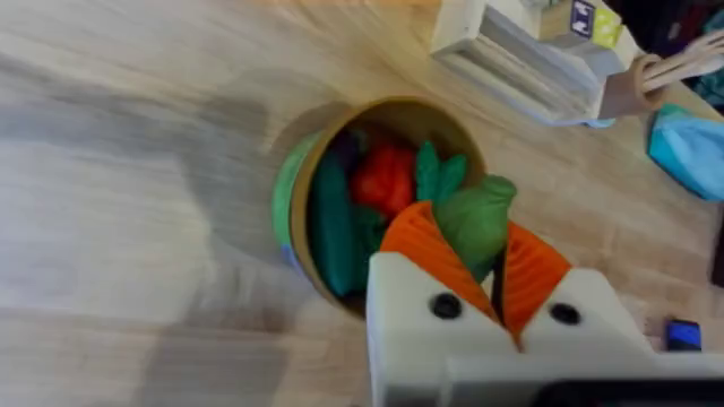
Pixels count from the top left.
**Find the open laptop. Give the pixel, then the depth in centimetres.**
Open laptop not visible.

**Say the depth of the spot at <58, 242>. Answer in centimetres. No need to be exact. Digits only.**
25

**Point to a bucket, then give the depth in centimetres.**
<296, 215>, 22 cm

**Tell me the distance between the camera and the spot at <355, 341>. Answer in centimetres. No need to be exact. Digits only.**
35

